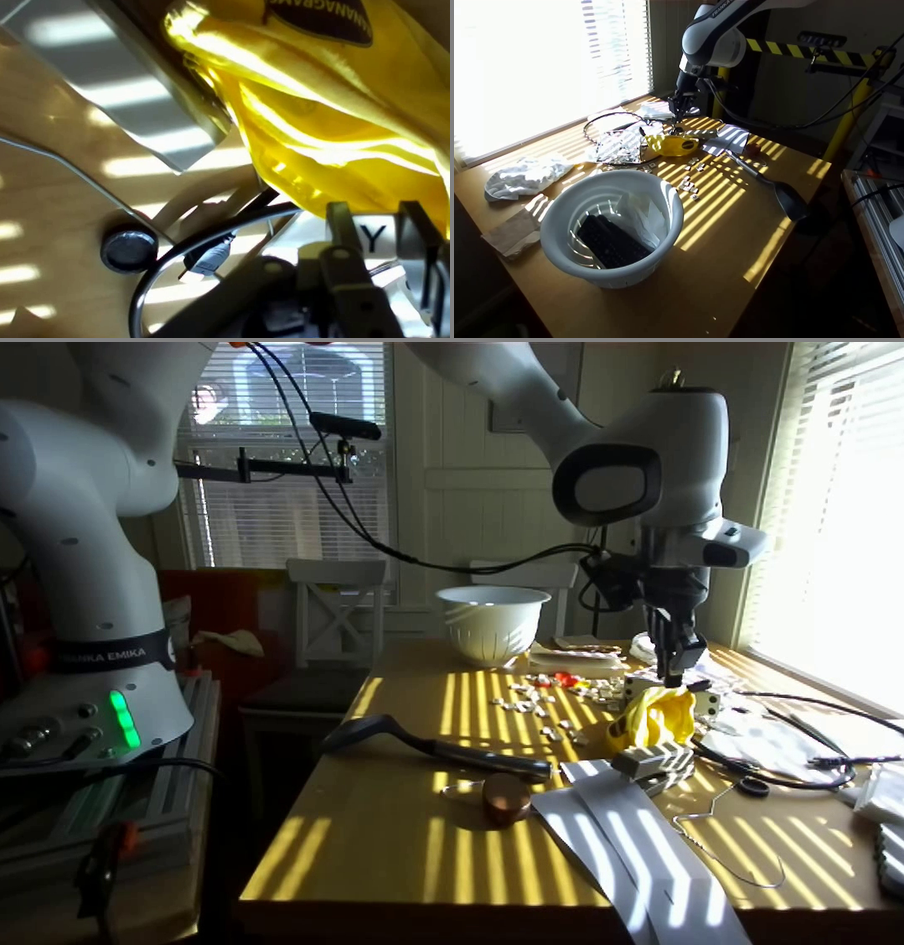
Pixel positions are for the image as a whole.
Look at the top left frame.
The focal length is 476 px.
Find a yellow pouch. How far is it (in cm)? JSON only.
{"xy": [391, 68], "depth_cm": 20.7}
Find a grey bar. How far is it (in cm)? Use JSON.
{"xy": [113, 74], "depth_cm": 18.0}
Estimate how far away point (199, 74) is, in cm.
20.7
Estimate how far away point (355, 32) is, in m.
0.195
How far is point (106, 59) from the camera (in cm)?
17.6
